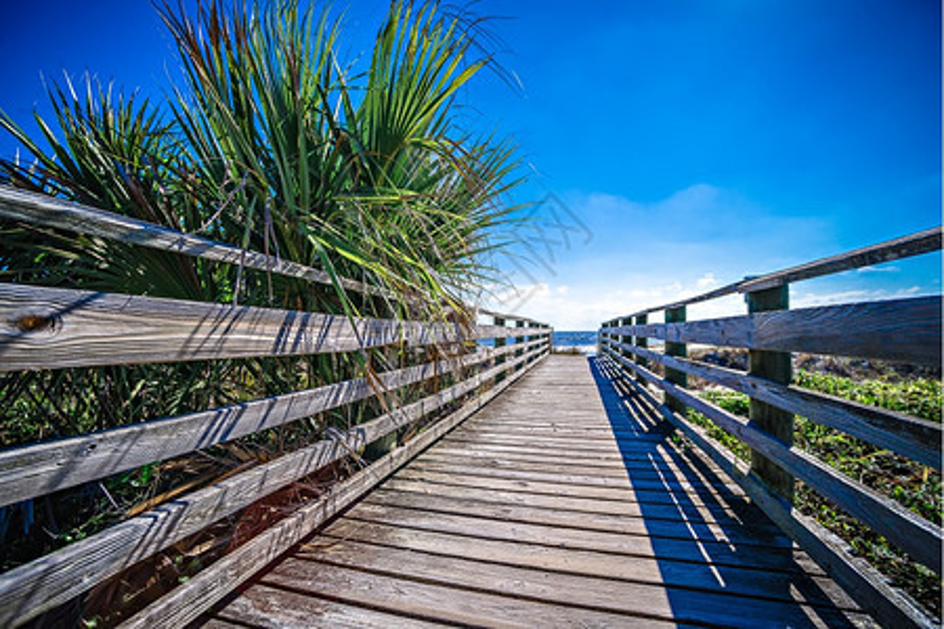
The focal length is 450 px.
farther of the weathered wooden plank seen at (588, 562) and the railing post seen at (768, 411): The railing post
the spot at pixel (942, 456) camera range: 121 cm
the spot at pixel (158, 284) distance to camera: 178 cm
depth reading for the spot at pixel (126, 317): 123 cm
